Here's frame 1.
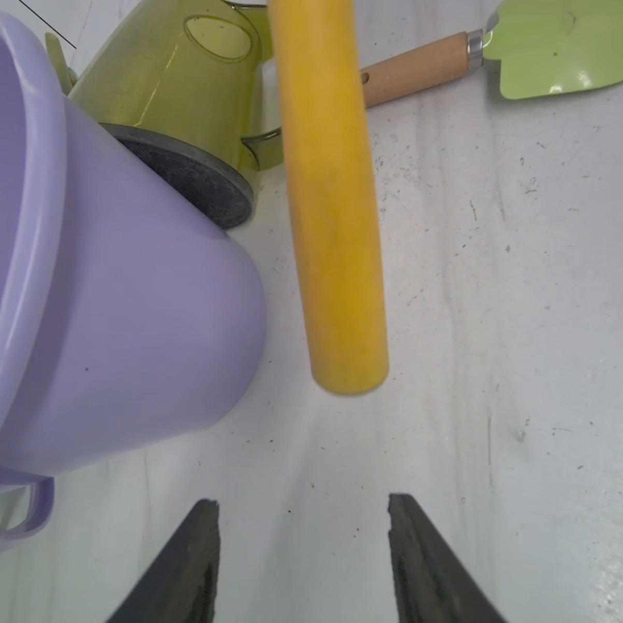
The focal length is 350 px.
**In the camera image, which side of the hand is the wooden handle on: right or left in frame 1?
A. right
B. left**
A. right

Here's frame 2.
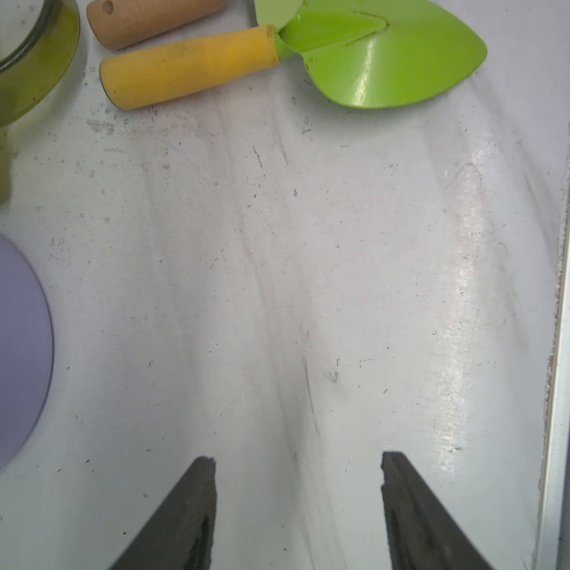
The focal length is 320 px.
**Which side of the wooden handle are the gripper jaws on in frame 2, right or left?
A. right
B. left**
A. right

